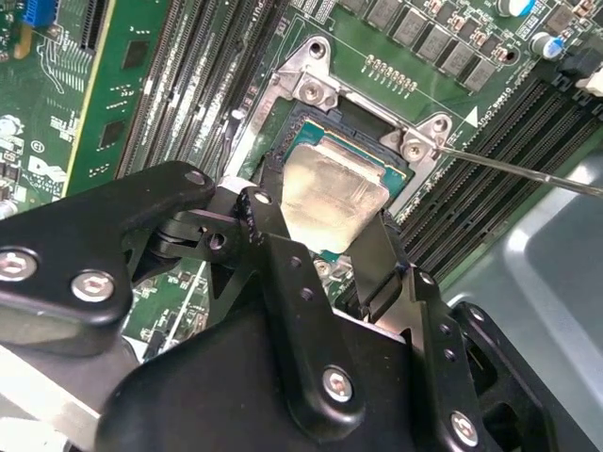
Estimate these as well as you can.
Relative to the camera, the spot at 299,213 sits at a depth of 15 centimeters.
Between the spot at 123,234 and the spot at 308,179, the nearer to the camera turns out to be the spot at 123,234.
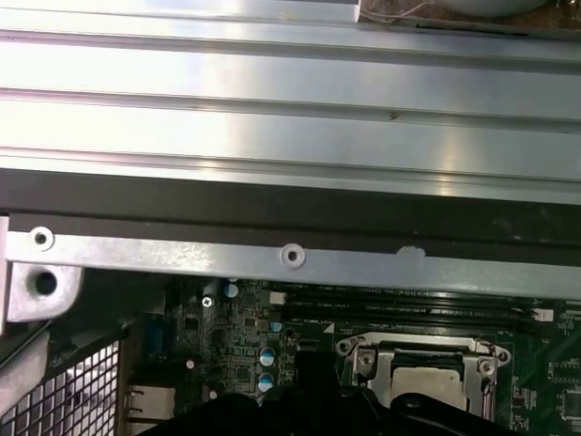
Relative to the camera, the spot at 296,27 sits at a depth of 25 centimeters.
